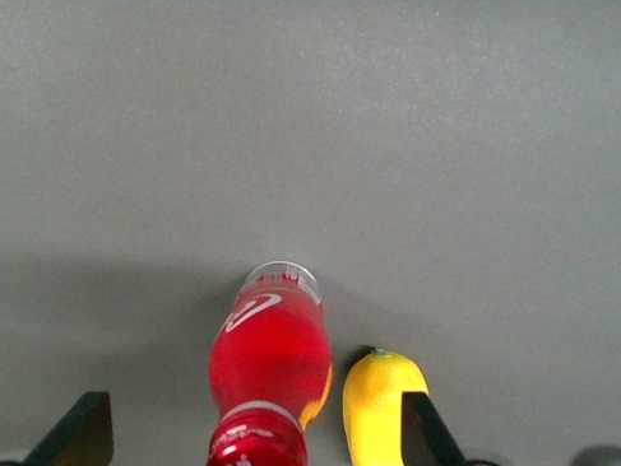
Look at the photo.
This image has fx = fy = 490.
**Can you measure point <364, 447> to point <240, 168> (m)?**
Roughly 0.176 metres

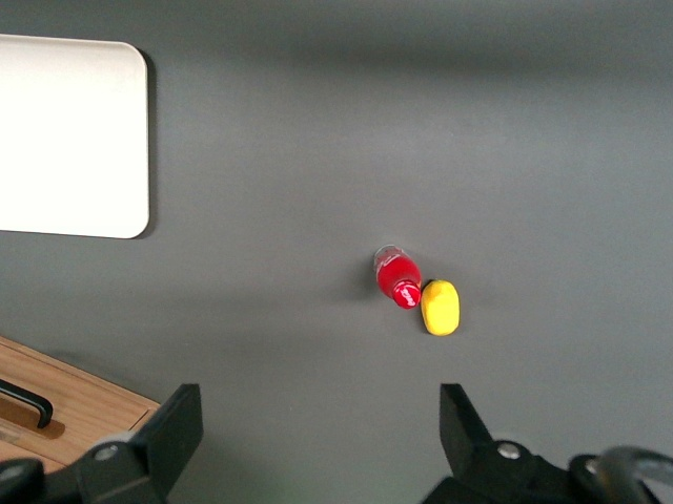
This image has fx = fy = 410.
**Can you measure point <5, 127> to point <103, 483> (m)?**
Roughly 0.680 metres

